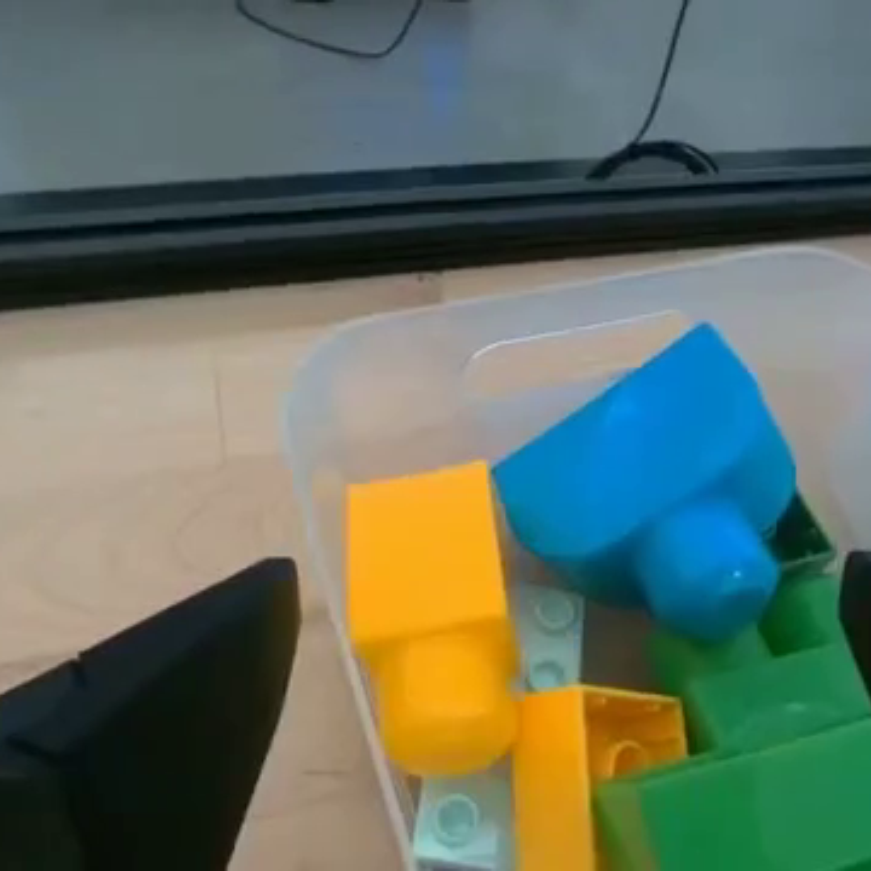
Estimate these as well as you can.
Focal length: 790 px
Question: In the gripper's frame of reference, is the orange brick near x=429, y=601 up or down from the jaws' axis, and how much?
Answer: Move the gripper 2.5cm down.

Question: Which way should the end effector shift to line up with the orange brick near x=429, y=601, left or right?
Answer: Left.

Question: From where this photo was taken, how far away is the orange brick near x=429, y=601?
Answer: Depth: 15.1cm.

